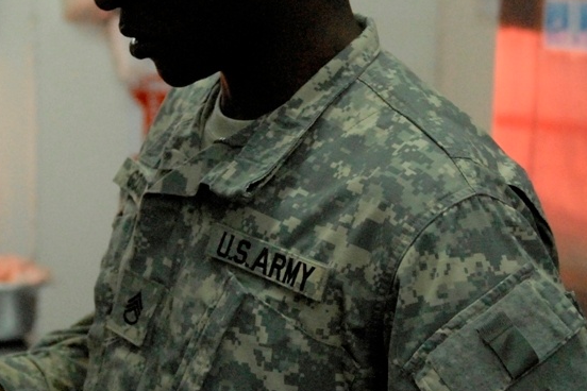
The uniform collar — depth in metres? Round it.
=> 1.5 metres
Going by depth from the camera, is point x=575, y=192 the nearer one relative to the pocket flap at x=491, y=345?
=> nope
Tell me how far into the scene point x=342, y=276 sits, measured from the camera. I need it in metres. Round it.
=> 1.4 metres
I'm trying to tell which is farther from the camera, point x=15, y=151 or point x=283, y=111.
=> point x=15, y=151
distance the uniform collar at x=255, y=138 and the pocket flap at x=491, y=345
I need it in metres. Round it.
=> 0.3 metres
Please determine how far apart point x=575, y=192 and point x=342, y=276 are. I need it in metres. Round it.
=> 0.8 metres
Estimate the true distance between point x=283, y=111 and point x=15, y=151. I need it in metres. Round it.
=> 1.8 metres
